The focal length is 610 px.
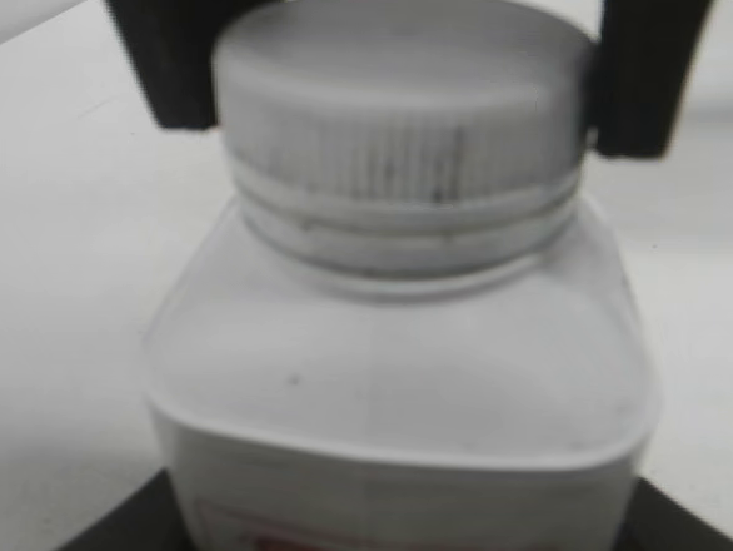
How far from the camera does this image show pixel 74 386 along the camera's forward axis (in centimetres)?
18.6

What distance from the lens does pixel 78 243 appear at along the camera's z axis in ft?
0.808

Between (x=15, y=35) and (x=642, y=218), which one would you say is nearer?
(x=642, y=218)

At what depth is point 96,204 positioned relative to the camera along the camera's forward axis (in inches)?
10.61

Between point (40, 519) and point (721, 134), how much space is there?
0.975 ft

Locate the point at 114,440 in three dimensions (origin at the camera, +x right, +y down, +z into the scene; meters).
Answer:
(-0.068, 0.044, 0.169)

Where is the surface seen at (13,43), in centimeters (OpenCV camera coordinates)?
(-26.6, -17.5, 46.9)

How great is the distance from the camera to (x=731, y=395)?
164 mm

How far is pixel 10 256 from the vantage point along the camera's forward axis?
242 mm

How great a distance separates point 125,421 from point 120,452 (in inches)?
0.42

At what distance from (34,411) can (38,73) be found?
313 millimetres

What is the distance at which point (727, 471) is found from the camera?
14.6 cm

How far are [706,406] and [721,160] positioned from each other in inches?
5.62

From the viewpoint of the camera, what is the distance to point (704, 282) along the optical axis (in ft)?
0.657

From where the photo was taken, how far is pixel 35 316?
21.3 cm

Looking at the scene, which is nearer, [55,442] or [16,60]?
[55,442]

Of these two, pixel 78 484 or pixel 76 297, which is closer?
pixel 78 484

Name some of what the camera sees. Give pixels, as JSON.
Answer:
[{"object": "bottle", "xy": [403, 397]}, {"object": "cap", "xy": [403, 108]}]
